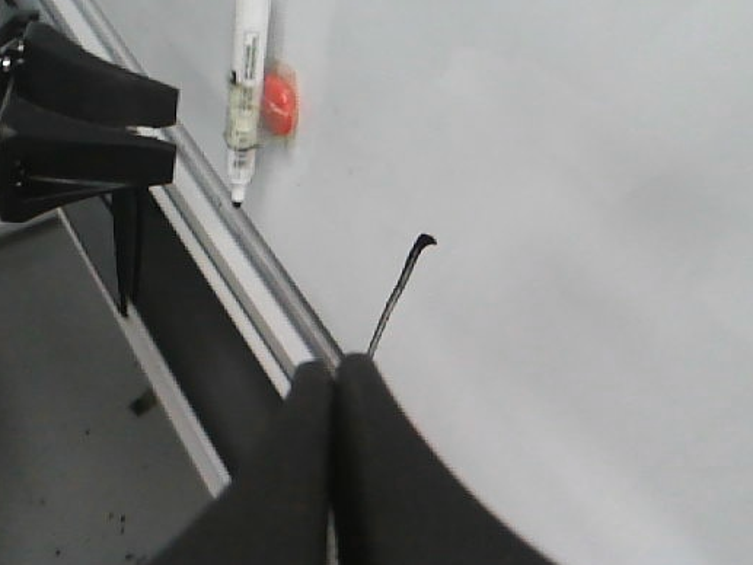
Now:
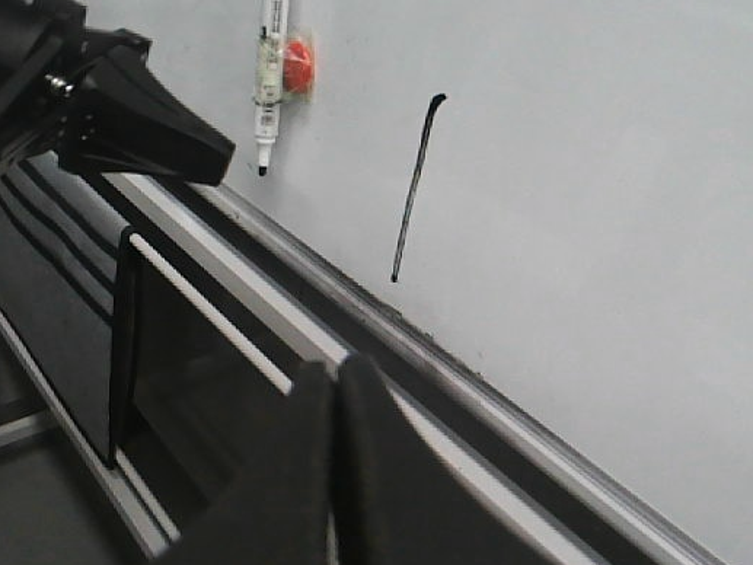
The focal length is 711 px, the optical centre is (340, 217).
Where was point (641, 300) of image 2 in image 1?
[601, 554]
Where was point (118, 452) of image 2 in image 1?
[128, 304]
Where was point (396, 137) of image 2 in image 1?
[379, 245]
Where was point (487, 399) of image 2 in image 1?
hidden
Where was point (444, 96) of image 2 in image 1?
[433, 240]
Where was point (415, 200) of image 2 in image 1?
[393, 314]
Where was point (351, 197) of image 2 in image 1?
[330, 265]
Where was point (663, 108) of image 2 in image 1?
[671, 425]
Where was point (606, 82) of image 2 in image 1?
[614, 356]
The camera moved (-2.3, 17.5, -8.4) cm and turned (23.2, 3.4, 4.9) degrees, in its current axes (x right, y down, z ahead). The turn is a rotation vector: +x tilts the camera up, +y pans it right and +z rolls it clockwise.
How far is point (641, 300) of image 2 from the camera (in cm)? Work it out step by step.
Match in image 1: (601, 554)
Lens distortion: small
Corrected for the turn = (601, 554) rotated by (-23.2, -3.4, -4.9) degrees = (686, 969)
Parallax in y = 969 - 300 = 669 px
Pixels from centre = 969 - 217 = 752 px
Depth = (focal length × move down - pixels from centre × move ahead) / parallax = (711 × 17.5 - 752 × (-8.4)) / 669 = (12442.5 - (-6316.8)) / 669 = 18759.3 / 669 = 28.0 cm
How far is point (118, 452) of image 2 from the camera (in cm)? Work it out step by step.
Match in image 1: (128, 304)
Lens distortion: small
Corrected for the turn = (128, 304) rotated by (-23.2, -3.4, -4.9) degrees = (67, 661)
Parallax in y = 661 - 452 = 209 px
Pixels from centre = 661 - 217 = 444 px
Depth = (focal length × move down - pixels from centre × move ahead) / parallax = (711 × 17.5 - 444 × (-8.4)) / 209 = (12442.5 - (-3729.6)) / 209 = 16172.1 / 209 = 77.4 cm
